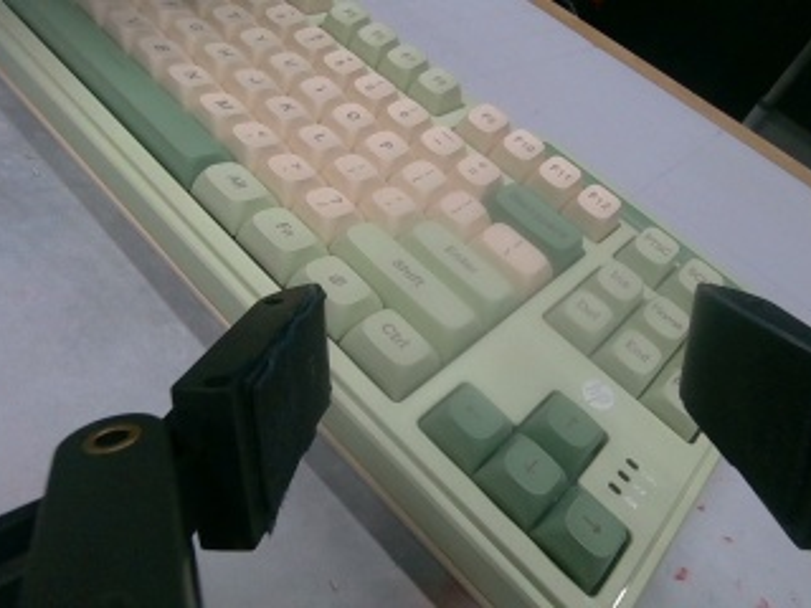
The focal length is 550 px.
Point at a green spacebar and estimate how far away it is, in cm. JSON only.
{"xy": [166, 130], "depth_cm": 17.2}
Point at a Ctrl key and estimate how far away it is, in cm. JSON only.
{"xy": [383, 343], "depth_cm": 14.5}
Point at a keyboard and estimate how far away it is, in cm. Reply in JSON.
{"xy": [300, 158], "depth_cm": 18.1}
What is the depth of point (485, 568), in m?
0.127
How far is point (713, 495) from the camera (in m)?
0.183
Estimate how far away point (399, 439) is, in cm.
13.6
